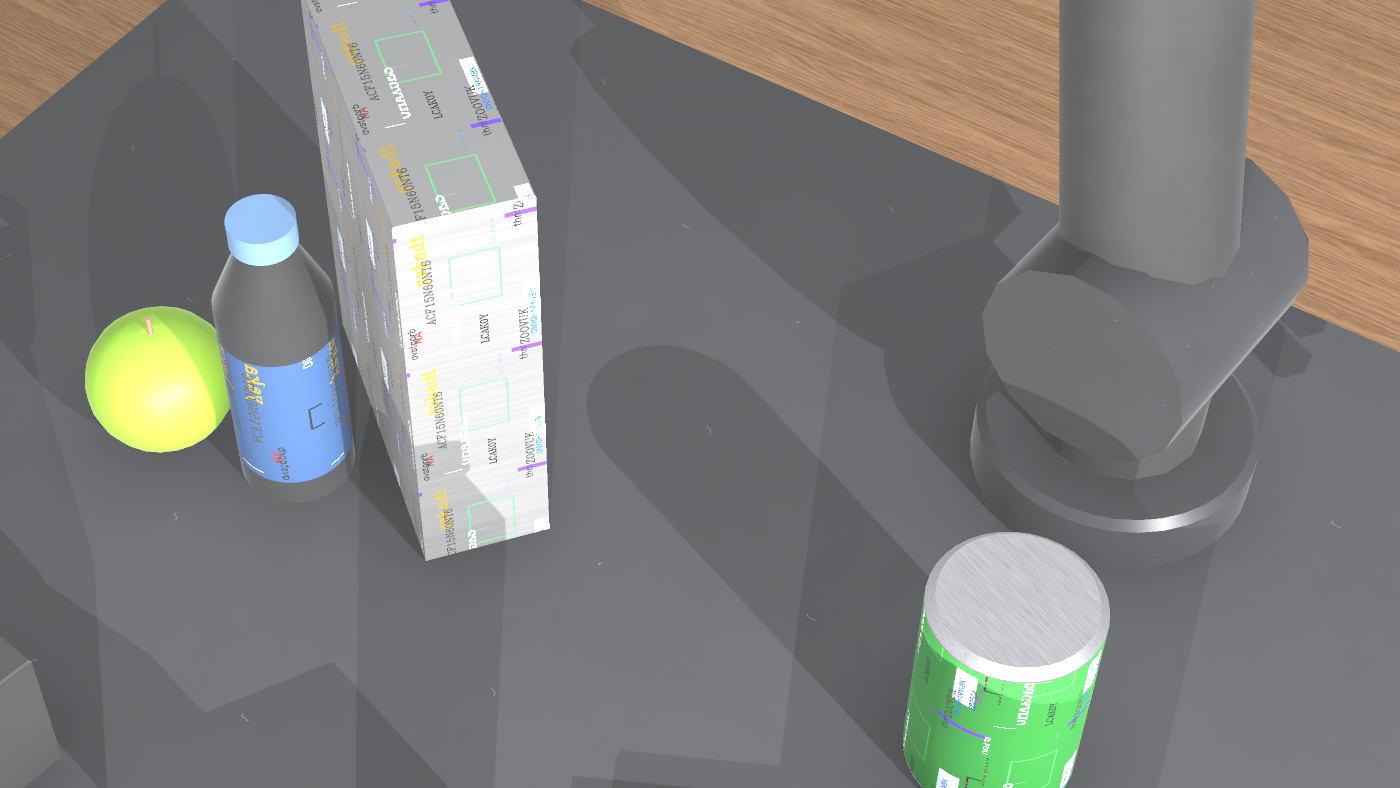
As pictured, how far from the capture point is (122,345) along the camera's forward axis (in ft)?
3.668

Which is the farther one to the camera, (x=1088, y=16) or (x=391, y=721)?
(x=391, y=721)

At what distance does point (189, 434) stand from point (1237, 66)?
498 millimetres

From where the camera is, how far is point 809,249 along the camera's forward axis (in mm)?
1254

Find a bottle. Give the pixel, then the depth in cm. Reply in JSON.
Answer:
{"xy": [281, 356], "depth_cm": 106.3}

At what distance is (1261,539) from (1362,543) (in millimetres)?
47

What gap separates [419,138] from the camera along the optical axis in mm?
990

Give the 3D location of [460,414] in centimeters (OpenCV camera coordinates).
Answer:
(-10.3, 0.9, 105.1)

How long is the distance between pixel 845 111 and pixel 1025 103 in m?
0.202

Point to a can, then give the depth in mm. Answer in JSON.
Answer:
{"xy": [1004, 664], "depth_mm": 954}

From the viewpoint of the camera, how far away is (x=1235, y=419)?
3.735 feet

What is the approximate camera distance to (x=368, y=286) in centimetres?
107.3

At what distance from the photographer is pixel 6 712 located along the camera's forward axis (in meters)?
0.997

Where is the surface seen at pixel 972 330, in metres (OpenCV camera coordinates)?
(0.135, -0.032, 1.219)

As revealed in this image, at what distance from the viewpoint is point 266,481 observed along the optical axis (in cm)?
113.0

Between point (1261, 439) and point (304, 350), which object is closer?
point (304, 350)

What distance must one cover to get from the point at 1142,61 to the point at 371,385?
0.406 metres

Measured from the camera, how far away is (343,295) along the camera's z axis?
1.178 meters

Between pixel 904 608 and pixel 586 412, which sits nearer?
pixel 904 608
